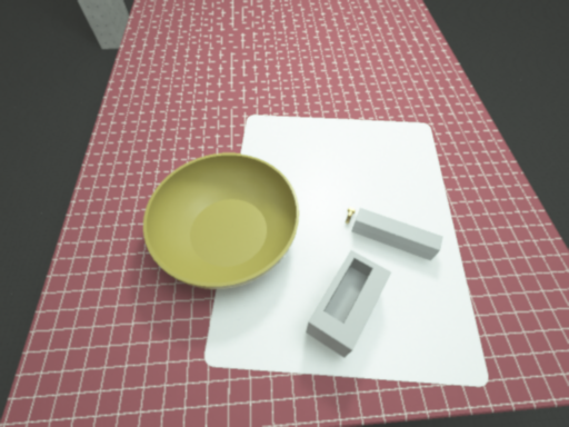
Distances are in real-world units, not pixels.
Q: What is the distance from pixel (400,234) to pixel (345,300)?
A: 12.6 cm
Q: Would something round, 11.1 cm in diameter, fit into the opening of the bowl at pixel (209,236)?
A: yes
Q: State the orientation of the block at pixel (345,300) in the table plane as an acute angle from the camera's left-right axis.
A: 57 degrees
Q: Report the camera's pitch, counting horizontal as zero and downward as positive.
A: 59 degrees
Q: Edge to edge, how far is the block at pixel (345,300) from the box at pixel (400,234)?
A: 5.9 cm
